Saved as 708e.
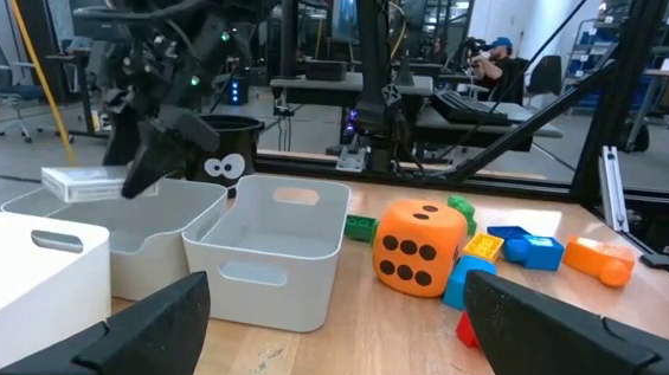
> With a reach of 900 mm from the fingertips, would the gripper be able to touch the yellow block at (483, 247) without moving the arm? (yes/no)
Yes
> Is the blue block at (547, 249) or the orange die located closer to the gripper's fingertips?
The orange die
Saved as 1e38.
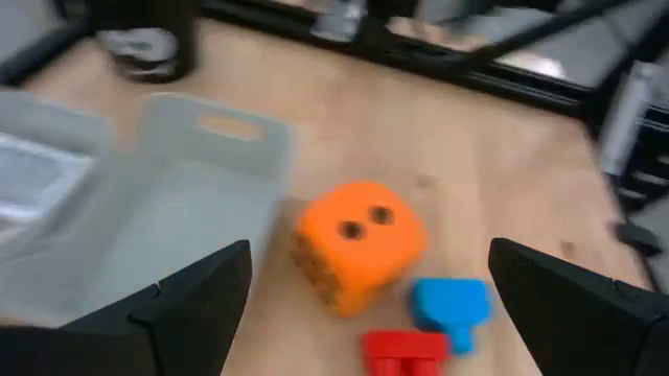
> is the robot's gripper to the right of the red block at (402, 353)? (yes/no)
No
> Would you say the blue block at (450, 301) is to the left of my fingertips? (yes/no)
No
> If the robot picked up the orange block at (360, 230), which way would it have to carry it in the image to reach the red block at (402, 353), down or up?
Down
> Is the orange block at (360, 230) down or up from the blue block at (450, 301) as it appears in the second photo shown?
Up
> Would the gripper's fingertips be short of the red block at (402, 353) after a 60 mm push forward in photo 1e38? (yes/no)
Yes
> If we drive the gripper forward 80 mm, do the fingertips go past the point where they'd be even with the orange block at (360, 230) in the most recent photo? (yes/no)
No
